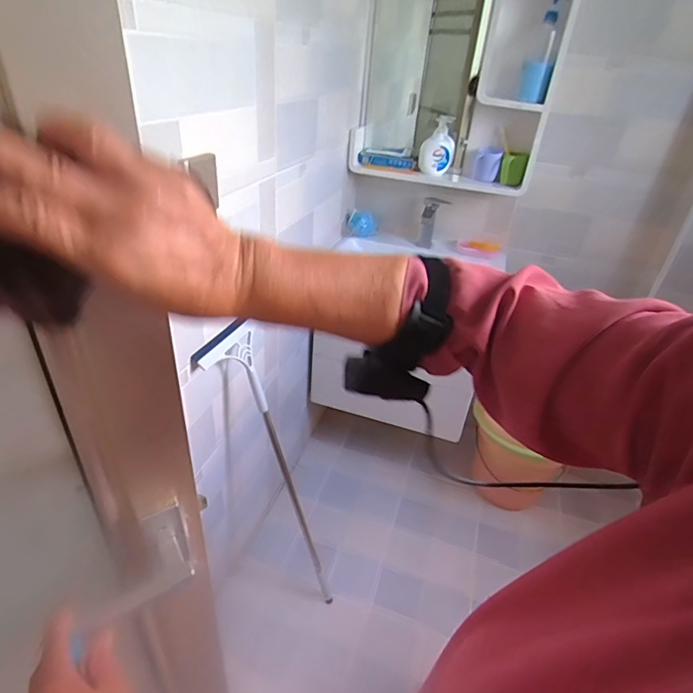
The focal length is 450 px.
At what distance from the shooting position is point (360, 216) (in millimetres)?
1787

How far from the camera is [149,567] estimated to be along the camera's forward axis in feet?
1.460

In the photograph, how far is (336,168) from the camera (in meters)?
1.564

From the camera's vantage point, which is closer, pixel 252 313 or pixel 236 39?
pixel 252 313

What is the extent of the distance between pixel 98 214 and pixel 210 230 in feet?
0.205

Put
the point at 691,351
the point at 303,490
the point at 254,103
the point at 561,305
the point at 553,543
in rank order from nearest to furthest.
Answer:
1. the point at 691,351
2. the point at 561,305
3. the point at 254,103
4. the point at 553,543
5. the point at 303,490

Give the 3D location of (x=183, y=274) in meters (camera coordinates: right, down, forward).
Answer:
(-0.093, -0.041, 0.259)

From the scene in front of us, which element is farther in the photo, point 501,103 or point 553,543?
point 553,543

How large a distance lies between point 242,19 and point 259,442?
107.4 cm

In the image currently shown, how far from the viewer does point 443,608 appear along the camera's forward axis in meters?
1.574

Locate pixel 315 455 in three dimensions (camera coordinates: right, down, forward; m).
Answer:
(-0.145, 0.503, 2.085)

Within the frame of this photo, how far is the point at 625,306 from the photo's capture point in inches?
11.18

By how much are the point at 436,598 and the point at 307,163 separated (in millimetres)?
1527

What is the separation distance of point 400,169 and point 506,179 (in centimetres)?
37.7

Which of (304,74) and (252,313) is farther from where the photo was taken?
(304,74)

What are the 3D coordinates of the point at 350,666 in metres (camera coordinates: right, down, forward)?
(0.012, 0.958, 1.349)

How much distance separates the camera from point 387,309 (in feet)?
1.054

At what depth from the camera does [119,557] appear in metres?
0.434

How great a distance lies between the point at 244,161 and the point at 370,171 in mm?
776

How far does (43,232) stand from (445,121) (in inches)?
67.42

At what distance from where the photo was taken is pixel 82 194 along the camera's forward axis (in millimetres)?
230

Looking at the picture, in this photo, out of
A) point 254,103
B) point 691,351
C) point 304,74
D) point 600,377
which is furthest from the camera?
point 304,74

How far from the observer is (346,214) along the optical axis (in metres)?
1.795
